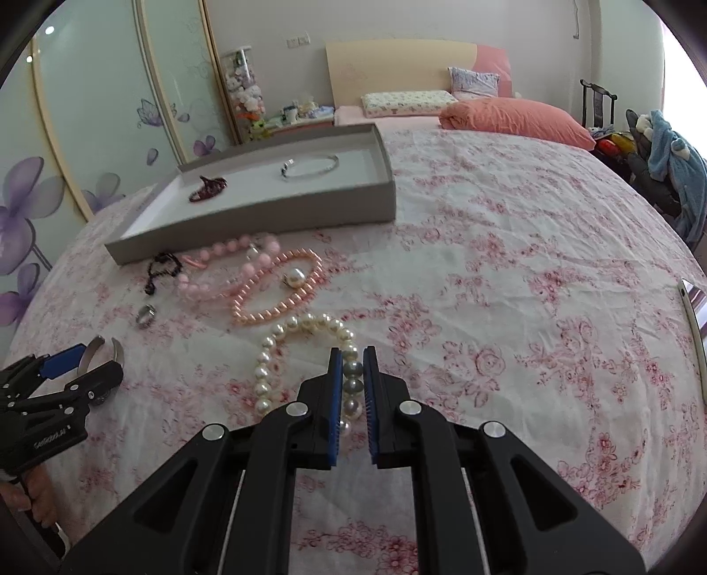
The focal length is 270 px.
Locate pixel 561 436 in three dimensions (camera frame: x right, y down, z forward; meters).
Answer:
(0.102, 0.073, 0.088)

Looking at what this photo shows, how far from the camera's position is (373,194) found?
0.19 meters

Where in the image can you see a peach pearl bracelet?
(279,288)

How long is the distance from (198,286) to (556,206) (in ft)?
1.09

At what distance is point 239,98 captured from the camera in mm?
1567

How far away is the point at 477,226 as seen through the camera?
199 millimetres

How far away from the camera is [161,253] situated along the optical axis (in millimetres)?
224

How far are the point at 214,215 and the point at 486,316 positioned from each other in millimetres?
213

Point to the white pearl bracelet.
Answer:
(283, 336)

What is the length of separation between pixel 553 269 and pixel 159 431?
282mm

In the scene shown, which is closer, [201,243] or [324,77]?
[201,243]

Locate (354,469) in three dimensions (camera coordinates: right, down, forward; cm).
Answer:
(0.1, 7.9, 10.0)

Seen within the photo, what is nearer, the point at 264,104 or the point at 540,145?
the point at 540,145

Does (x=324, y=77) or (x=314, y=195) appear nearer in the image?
(x=314, y=195)

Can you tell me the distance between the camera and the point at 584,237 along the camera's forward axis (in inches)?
6.98

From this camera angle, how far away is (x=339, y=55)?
1.48 meters

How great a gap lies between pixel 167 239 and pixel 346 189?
176 millimetres

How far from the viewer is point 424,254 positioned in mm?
184

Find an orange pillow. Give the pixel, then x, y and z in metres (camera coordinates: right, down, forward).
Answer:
(517, 117), at (0.690, -0.710, 0.825)

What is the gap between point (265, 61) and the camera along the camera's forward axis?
59.36 inches
